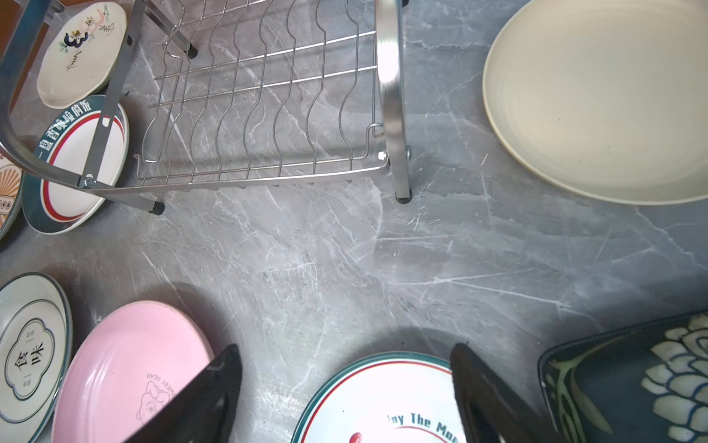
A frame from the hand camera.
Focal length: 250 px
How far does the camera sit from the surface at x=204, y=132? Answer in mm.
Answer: 333 mm
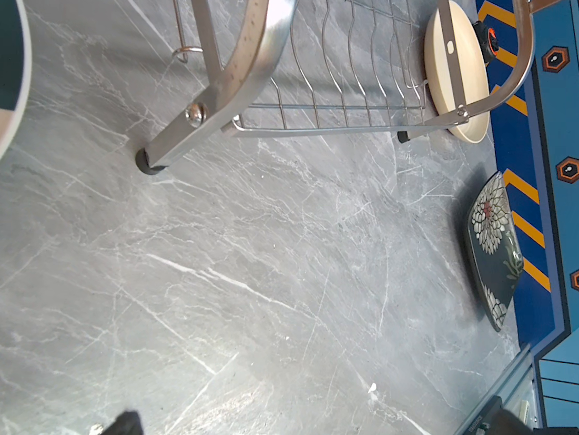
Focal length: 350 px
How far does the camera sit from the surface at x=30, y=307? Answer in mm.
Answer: 184 mm
